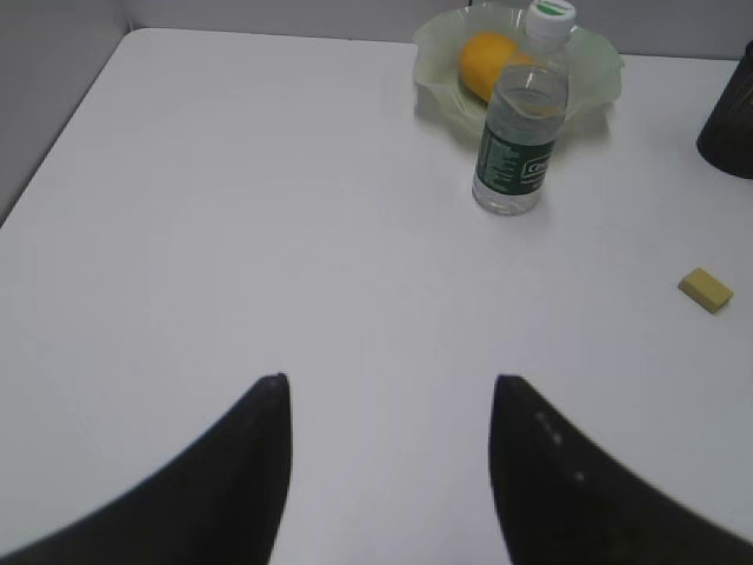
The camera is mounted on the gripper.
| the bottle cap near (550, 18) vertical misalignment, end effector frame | 0.085 metres up |
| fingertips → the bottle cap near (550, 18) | 0.347 metres |
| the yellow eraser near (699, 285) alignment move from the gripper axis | 0.242 metres to the right and 0.103 metres down |
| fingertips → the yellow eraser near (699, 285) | 0.406 metres |
